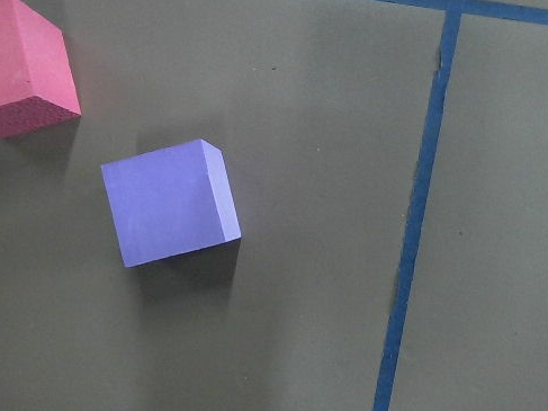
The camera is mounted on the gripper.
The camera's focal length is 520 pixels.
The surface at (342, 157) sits 34.3 cm from the camera.
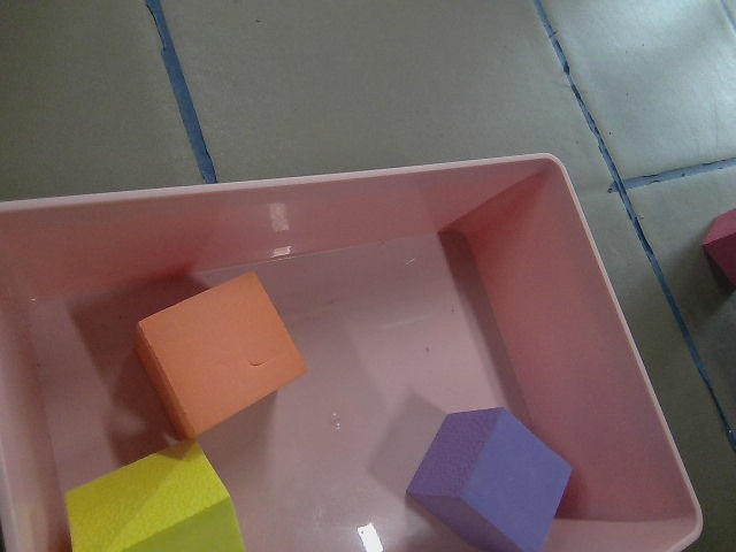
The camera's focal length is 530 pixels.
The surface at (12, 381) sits 21.7 cm from the camera.
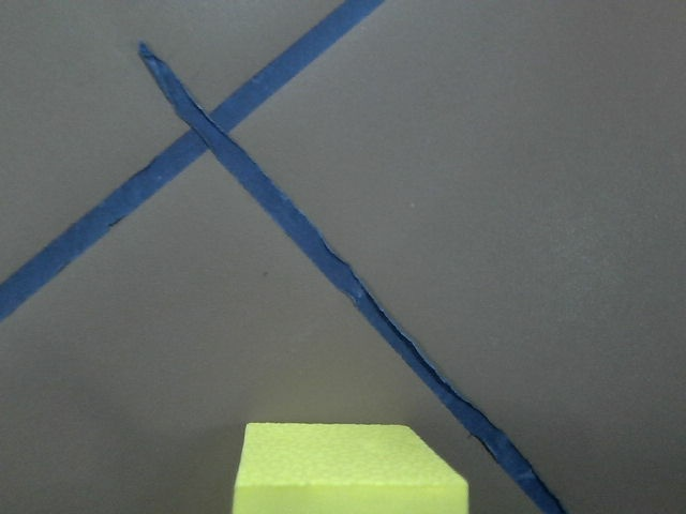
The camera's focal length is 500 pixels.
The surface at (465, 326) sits 19.2 cm from the camera.
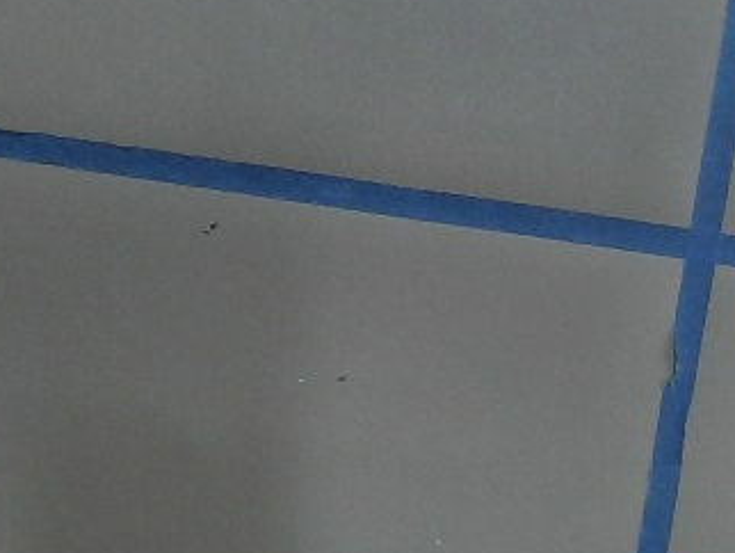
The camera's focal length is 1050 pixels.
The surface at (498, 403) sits 34.3 cm from the camera.
